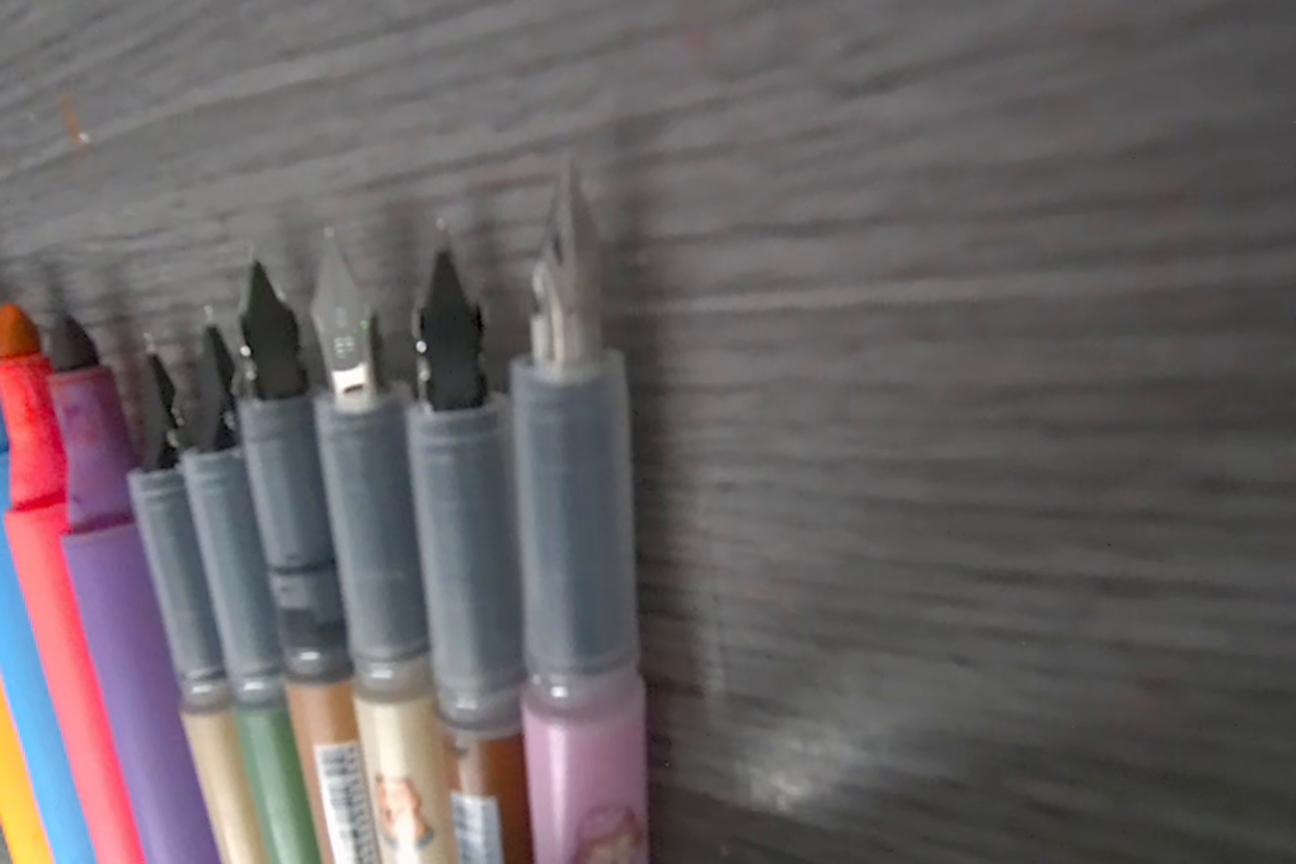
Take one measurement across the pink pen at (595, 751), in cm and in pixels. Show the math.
Actual span ≈ 1.1 cm
Endpoints: (526, 754), (645, 749)
Span in pixels = √((645 − 526)² + (754 − 749)²) = 119 px
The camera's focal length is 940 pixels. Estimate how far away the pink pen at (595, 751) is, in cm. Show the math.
Distance = focal length × actual span ÷ span in pixels = 940 × 1.1 ÷ 119 = 8.7 cm
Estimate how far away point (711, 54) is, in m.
0.073
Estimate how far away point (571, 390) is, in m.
0.080
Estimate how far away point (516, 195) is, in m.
0.087
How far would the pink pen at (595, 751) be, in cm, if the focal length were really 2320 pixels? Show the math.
Distance = focal length × actual span ÷ span in pixels = 2320 × 1.1 ÷ 119 = 21.4 cm
